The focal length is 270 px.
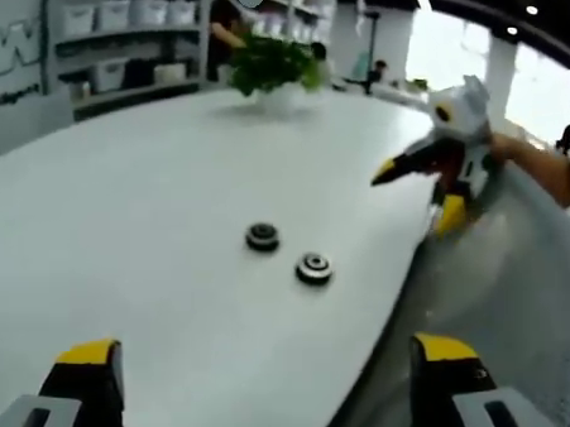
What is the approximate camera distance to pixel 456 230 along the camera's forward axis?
13.05 inches

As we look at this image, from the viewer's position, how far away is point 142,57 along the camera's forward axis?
7.096 feet

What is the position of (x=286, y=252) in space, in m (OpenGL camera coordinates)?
(0.002, -0.049, -0.339)

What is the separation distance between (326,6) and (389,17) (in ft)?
4.57

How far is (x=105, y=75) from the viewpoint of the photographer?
1.69 meters

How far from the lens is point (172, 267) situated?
0.29 meters

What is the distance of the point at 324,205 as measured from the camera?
0.44 m

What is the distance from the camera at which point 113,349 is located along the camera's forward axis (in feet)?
0.26

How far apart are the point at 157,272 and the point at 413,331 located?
29.9cm

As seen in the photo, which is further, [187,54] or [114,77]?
[187,54]

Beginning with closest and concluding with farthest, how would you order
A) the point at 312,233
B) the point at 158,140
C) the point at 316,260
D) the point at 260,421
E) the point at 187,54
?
the point at 260,421 < the point at 316,260 < the point at 312,233 < the point at 158,140 < the point at 187,54

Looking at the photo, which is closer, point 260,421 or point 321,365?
point 260,421

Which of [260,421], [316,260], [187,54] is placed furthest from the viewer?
[187,54]

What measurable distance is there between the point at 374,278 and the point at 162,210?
31.8 cm

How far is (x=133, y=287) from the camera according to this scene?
0.26 m

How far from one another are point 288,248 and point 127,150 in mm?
491

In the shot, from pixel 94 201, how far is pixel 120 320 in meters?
0.27

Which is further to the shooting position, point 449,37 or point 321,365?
point 449,37

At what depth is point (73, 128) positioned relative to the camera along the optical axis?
754 millimetres

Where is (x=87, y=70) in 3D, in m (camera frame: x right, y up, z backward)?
(-1.752, 1.333, -1.700)

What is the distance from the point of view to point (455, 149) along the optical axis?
0.997 ft

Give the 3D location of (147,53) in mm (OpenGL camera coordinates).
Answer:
(-1395, 1693, -2184)

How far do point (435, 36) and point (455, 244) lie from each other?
5.35m
